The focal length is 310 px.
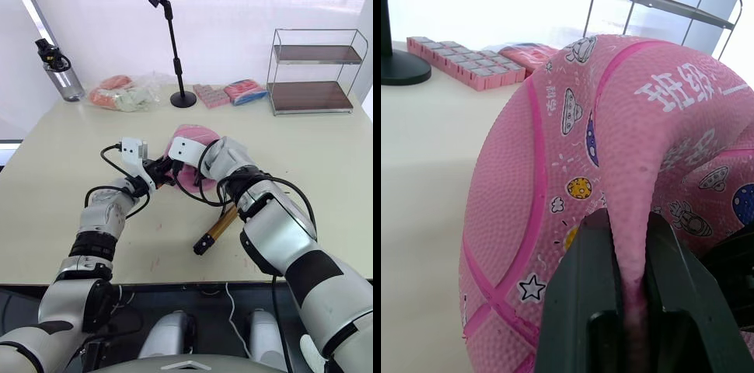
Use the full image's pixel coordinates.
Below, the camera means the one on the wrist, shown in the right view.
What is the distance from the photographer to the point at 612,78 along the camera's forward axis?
0.086m

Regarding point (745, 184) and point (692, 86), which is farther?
point (745, 184)

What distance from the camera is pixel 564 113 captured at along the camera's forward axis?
12.3 cm

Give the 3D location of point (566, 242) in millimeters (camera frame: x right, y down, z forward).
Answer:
(0, 19, 105)

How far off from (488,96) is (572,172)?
12.70 inches

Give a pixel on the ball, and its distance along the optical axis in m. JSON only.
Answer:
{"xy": [652, 155], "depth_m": 0.069}

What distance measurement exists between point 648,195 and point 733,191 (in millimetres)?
85

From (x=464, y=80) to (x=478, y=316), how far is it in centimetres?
36.7

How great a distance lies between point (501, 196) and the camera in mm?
126

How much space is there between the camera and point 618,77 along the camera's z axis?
8.4 cm

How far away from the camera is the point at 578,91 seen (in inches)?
4.64

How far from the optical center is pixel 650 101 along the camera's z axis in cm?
7.5

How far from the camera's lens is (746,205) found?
0.131 metres

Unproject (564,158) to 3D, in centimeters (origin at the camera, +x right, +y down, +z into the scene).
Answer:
(-0.1, -1.1, 11.8)

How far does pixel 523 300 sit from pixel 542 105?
77 mm

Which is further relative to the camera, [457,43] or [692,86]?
[457,43]

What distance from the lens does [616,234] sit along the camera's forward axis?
66 millimetres

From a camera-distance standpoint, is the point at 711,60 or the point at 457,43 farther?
the point at 457,43
